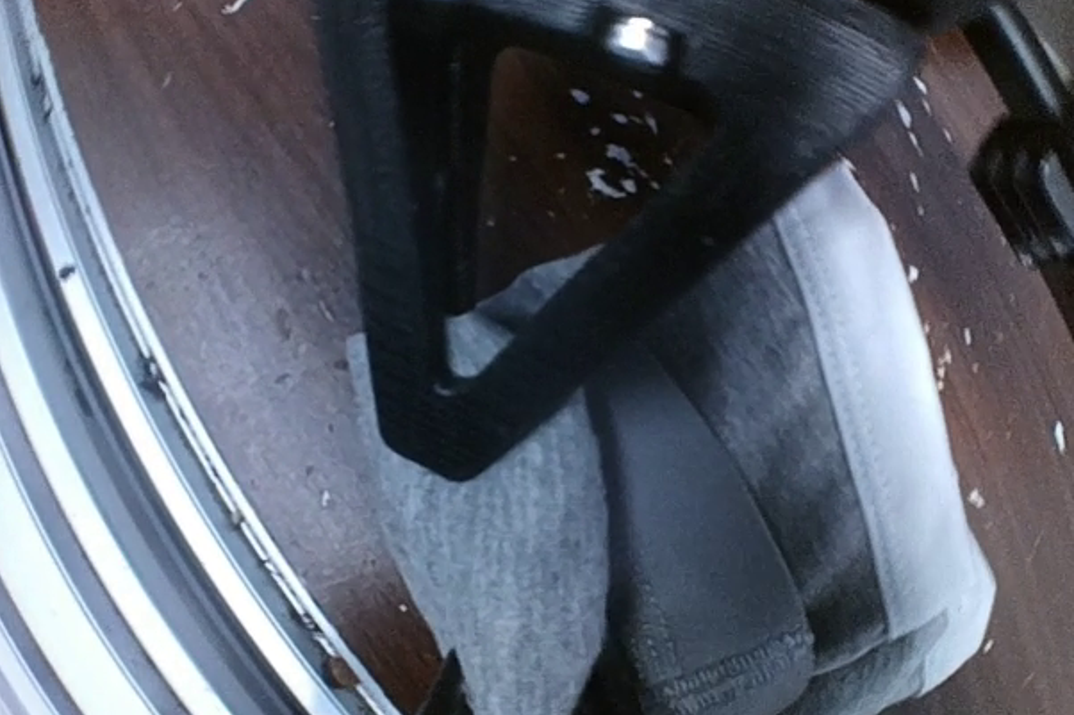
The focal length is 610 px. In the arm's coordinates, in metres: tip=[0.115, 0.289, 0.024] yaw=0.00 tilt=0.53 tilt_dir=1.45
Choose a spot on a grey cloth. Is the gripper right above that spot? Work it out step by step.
Grey cloth: at (785, 369)
Going straight down, the gripper lands at: (520, 672)
Error right in the image ≈ 0.045 m
Error up in the image ≈ 0.050 m
Image right, in the arm's axes = (cos(yaw), sin(yaw)) = (cos(0.00), sin(0.00)) = (1.000, 0.000)
Image up, in the arm's axes = (-sin(yaw), cos(yaw)) = (0.000, 1.000)
Move = error right × image right + error up × image up = 0.045 × (1.000, 0.000) + 0.050 × (0.000, 1.000) = (0.045, 0.050) m
New position = tip + move = (0.115, 0.289) + (0.045, 0.050) = (0.160, 0.339) m
Length of the move = √(0.045² + 0.050²) = 0.067 m
Lined up (within 0.02 m)? 0.067 ≥ 0.02, so no
